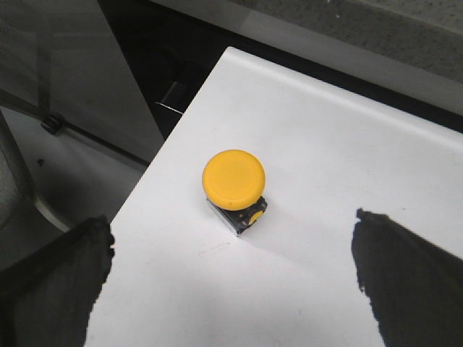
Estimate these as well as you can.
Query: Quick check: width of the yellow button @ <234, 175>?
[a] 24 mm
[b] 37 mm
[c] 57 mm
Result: [b]
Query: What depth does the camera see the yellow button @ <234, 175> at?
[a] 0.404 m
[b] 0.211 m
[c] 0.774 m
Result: [b]
